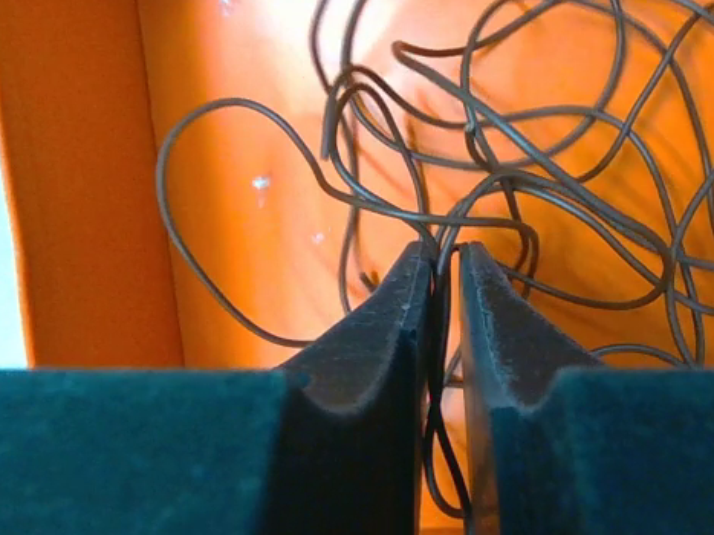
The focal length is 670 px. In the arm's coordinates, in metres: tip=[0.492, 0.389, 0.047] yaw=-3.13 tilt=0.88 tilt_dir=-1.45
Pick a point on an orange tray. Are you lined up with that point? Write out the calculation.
Orange tray: at (68, 112)
Where the gripper would land if lowered vertically: (458, 240)
Gap right in the image ≈ -0.086 m
Gap up in the image ≈ 0.032 m
Image right, in the arm's axes = (cos(yaw), sin(yaw)) = (cos(-3.13), sin(-3.13)) = (-1.000, -0.012)
Image up, in the arm's axes = (-sin(yaw), cos(yaw)) = (0.012, -1.000)
Move = gap right × image right + gap up × image up = -0.086 × (-1.000, -0.012) + 0.032 × (0.012, -1.000) = (0.086, -0.031) m
New position = tip + move = (0.492, 0.389) + (0.086, -0.031) = (0.578, 0.358) m
Length of the move = √(0.086² + (-0.031)²) = 0.091 m
Lined up (within 0.02 m)? 0.091 ≥ 0.02, so no
